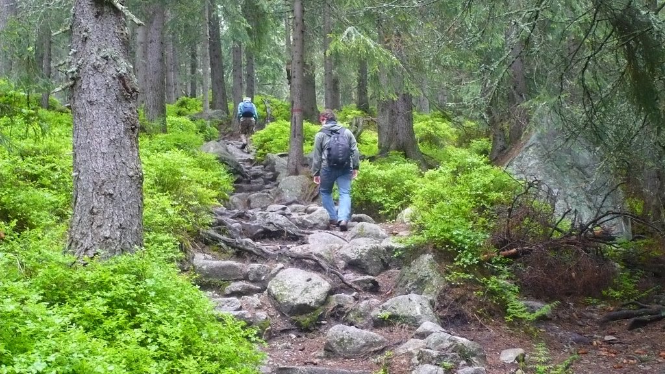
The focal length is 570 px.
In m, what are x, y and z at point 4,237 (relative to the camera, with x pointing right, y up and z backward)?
(-3.11, -0.48, -5.37)

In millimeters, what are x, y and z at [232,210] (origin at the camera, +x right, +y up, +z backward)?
(-1770, -409, -10070)

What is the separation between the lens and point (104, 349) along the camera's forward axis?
3.38 meters

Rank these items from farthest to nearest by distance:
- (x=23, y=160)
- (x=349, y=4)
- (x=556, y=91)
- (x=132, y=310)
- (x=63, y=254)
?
1. (x=349, y=4)
2. (x=556, y=91)
3. (x=23, y=160)
4. (x=63, y=254)
5. (x=132, y=310)

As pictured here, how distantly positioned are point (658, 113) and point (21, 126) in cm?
960

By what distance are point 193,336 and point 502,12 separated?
22.6 feet

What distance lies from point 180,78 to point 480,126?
1091 inches

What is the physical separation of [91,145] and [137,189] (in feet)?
1.95

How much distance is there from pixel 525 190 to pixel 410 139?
20.6ft

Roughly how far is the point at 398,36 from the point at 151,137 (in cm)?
656

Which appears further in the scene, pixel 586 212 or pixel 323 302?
pixel 586 212

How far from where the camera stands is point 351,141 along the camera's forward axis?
9406 millimetres

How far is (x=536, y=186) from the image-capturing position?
27.3 ft

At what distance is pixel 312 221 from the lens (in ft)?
32.2

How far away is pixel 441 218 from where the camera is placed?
7.64 metres

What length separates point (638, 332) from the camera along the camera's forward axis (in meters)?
6.64

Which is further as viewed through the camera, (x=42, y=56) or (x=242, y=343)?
(x=42, y=56)

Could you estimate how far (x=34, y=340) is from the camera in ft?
9.99

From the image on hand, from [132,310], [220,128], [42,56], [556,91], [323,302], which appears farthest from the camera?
[220,128]

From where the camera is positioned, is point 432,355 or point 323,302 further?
point 323,302

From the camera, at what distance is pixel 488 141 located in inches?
623

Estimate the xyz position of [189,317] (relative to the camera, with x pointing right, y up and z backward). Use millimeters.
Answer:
(-1069, -977, -4234)

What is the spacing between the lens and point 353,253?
7.98m
